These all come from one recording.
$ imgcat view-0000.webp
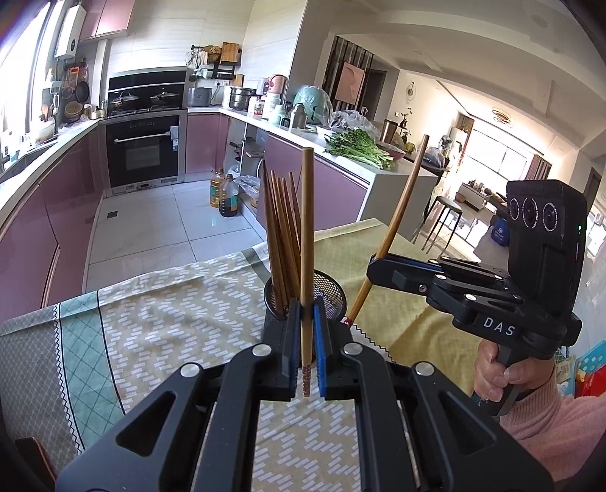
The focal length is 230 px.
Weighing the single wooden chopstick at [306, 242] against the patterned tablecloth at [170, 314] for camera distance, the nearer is the single wooden chopstick.
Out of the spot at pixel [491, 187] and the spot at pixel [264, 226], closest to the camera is the spot at pixel [264, 226].
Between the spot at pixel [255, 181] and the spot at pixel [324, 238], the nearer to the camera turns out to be the spot at pixel [324, 238].
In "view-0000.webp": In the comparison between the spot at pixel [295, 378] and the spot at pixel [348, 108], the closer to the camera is the spot at pixel [295, 378].
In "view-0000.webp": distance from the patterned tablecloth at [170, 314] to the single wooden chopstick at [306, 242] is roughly 0.26 meters
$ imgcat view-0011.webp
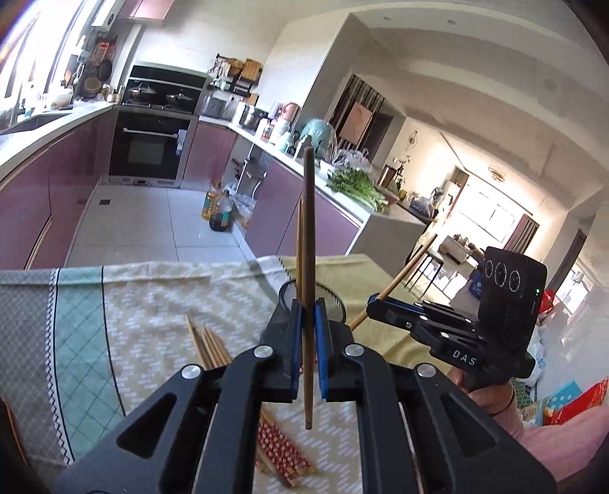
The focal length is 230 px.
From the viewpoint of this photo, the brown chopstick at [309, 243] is 0.11 meters away.
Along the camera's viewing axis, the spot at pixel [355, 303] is 0.48 meters out.
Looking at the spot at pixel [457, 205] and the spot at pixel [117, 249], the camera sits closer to the spot at pixel [117, 249].
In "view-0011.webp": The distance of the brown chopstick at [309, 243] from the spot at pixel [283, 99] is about 2.26 meters.
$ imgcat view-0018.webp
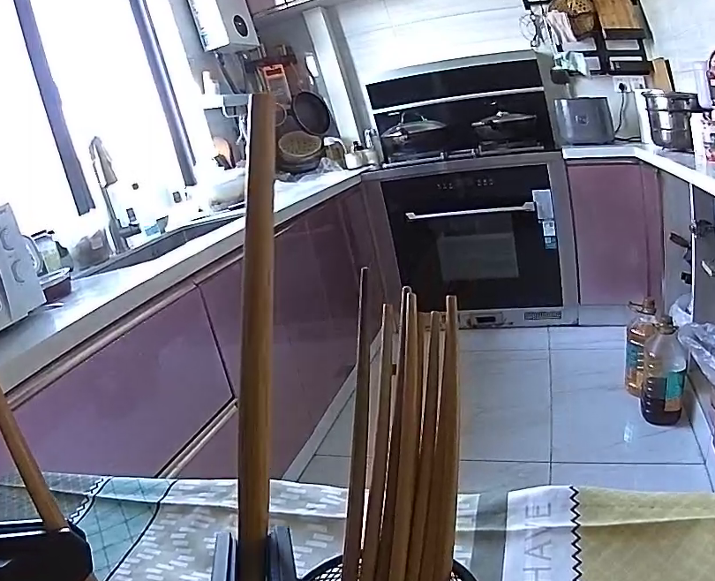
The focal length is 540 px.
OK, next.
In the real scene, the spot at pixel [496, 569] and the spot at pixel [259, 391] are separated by 0.28 meters, point to point.
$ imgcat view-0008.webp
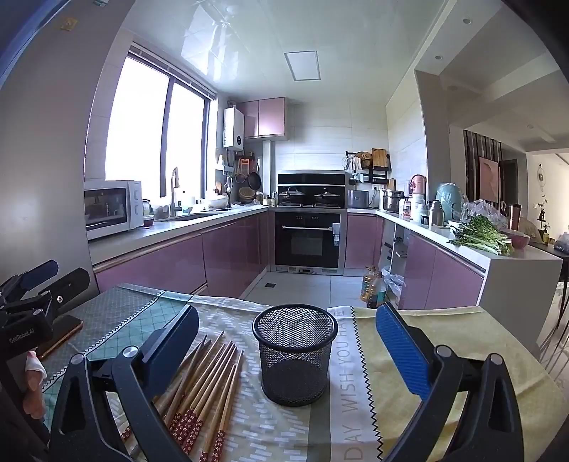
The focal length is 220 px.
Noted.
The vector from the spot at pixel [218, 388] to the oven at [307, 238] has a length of 2.33 meters.
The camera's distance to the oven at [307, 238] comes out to 2.51 meters.
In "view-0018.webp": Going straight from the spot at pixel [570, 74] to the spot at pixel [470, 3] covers 0.60 meters.
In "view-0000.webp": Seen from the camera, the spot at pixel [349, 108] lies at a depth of 3.38 meters.
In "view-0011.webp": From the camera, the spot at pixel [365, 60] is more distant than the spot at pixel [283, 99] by 0.50 meters.
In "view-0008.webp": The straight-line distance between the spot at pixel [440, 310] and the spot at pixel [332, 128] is 2.89 meters.
